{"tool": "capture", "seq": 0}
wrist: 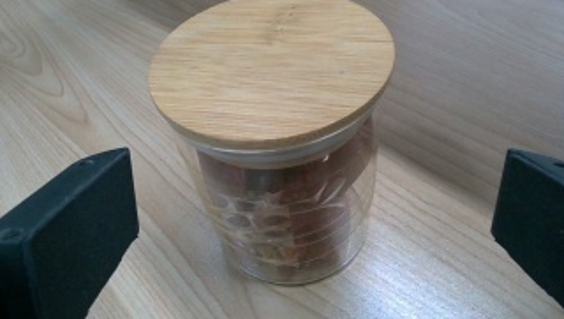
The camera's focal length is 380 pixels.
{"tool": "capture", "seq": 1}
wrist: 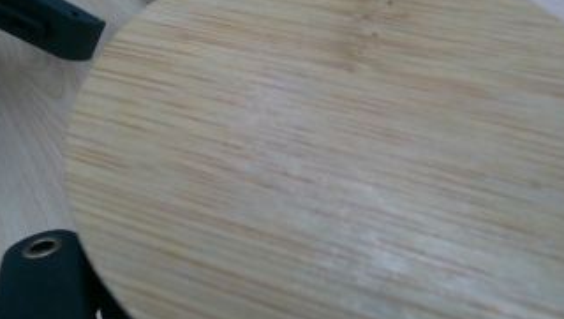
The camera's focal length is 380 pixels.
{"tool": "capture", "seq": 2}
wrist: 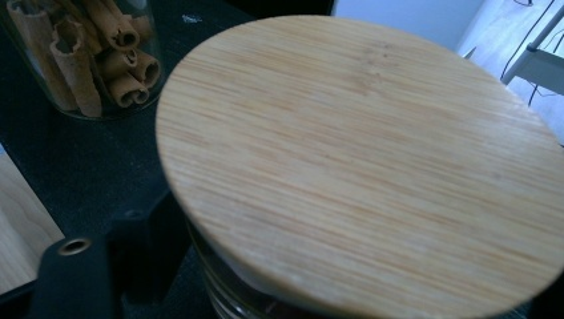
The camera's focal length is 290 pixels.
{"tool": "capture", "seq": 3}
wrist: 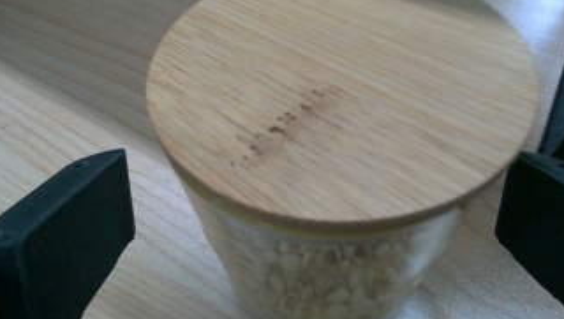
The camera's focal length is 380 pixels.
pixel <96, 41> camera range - 20.0 cm
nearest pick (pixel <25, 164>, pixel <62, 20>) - pixel <25, 164>
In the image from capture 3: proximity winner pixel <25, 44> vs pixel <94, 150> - pixel <94, 150>
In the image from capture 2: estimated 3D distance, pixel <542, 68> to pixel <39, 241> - 183.0 cm
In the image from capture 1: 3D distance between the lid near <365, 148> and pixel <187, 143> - 3.0 cm
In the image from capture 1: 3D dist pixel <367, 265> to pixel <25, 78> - 26.8 cm
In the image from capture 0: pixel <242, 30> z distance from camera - 9.6 cm
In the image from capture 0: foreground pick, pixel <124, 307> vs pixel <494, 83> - pixel <124, 307>
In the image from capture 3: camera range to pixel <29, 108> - 17.0 cm
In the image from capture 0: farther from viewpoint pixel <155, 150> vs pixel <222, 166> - pixel <155, 150>
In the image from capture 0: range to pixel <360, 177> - 9.9 cm
